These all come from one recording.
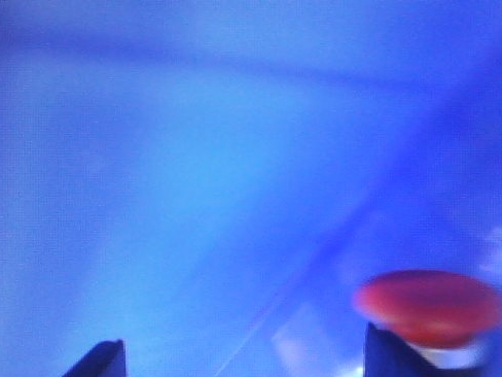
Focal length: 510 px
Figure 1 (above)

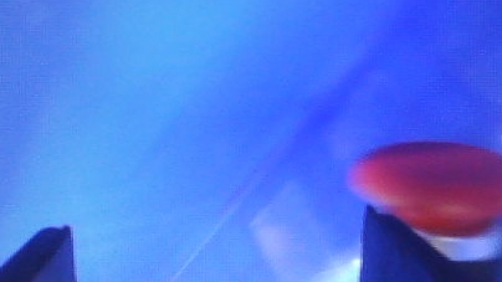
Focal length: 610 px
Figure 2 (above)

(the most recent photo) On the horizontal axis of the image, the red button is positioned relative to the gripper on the right.
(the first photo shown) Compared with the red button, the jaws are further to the left in the image.
